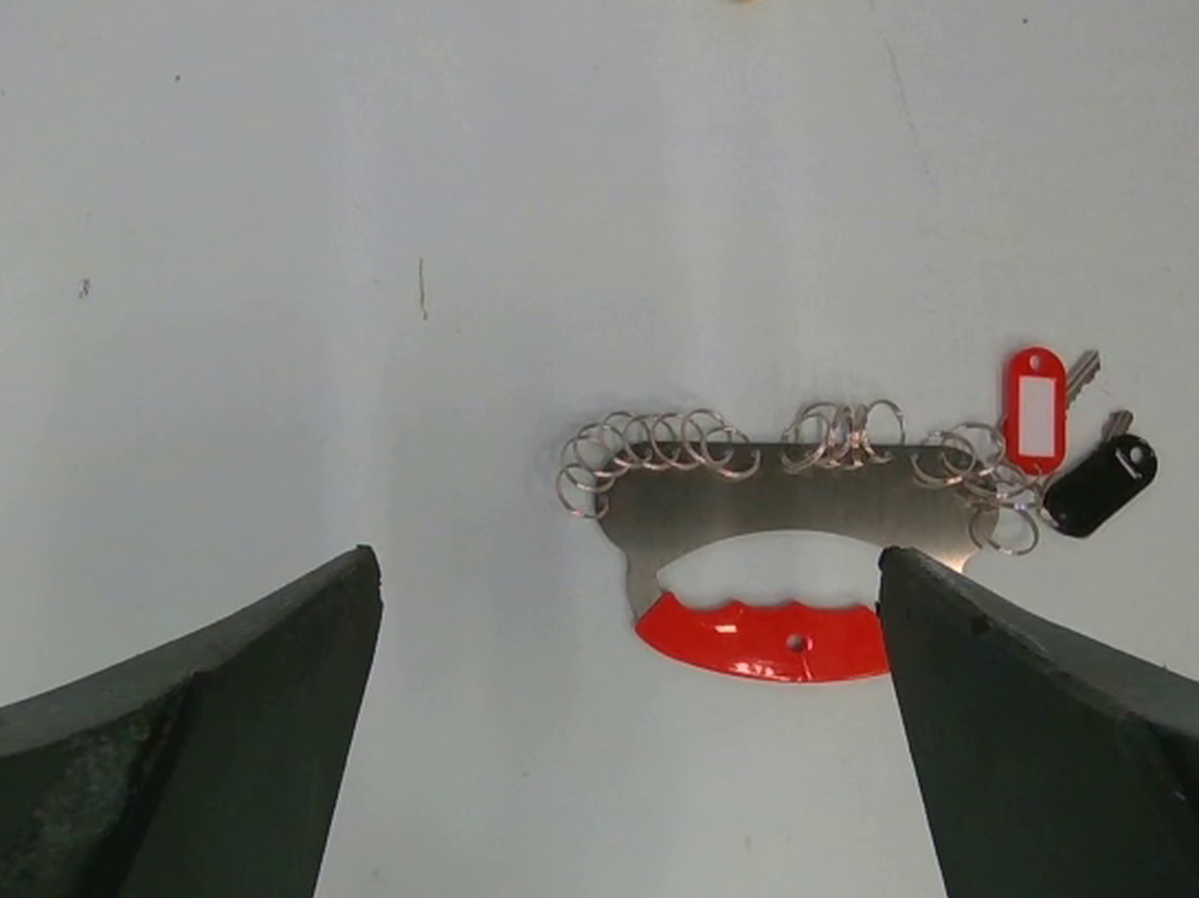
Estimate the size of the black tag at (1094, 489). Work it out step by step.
Real size ≈ 4.7 cm
Opposite edges: (1055, 522), (1148, 445)
Size in the image = √((1148 - 1055)² + (522 - 445)²) = 121 px
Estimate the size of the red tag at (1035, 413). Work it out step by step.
Real size ≈ 4.8 cm
Opposite edges: (1035, 348), (1035, 473)
Size in the image = 473 - 348 = 125 px
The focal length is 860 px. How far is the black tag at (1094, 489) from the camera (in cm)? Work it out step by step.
Distance = focal length × real size / size in the image = 860 × 4.7 / 121 = 33.4 cm
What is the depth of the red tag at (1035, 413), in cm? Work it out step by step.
Distance = focal length × real size / size in the image = 860 × 4.8 / 125 = 33.0 cm
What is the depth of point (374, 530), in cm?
32.7
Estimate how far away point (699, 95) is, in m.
0.343
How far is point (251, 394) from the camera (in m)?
0.334
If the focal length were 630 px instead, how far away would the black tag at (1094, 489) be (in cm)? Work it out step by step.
Distance = focal length × real size / size in the image = 630 × 4.7 / 121 = 24.5 cm
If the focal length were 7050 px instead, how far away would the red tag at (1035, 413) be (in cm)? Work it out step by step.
Distance = focal length × real size / size in the image = 7050 × 4.8 / 125 = 270.7 cm
